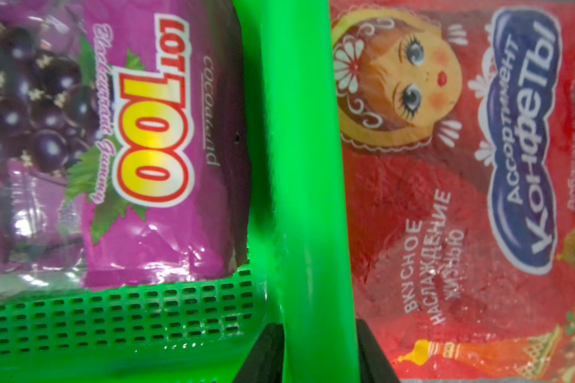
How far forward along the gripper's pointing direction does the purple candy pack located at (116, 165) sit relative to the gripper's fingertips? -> It's 0.03 m.
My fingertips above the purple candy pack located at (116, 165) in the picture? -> No.
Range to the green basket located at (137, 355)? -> Close to 0.15 m.
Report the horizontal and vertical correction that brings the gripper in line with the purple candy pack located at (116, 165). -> Jog 0.08 m left and 0.06 m up.
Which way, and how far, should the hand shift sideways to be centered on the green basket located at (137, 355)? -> Probably 0.11 m left.
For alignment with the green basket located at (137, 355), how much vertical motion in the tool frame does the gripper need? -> 0.06 m down relative to the gripper axis.
